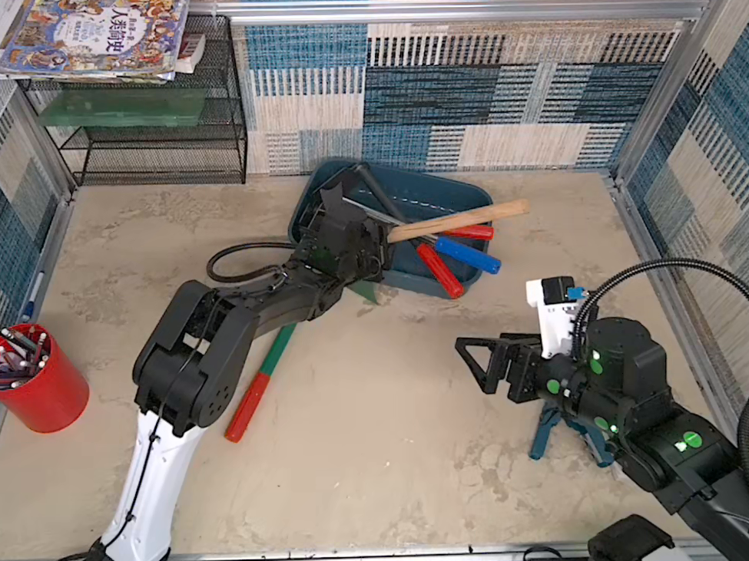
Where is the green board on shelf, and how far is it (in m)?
(153, 108), 1.024 m
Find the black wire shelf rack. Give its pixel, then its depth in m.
(187, 130), 1.173 m
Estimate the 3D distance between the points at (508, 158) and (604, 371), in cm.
75.3
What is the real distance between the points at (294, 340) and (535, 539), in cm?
45.7
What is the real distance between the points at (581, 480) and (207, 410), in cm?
58.5
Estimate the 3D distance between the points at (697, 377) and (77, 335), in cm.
107.3
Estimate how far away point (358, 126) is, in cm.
117.9
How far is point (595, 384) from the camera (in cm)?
59.0
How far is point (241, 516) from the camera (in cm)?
81.8
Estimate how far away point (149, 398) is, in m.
0.599
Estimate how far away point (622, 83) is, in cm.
110.8
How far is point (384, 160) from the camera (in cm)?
125.3
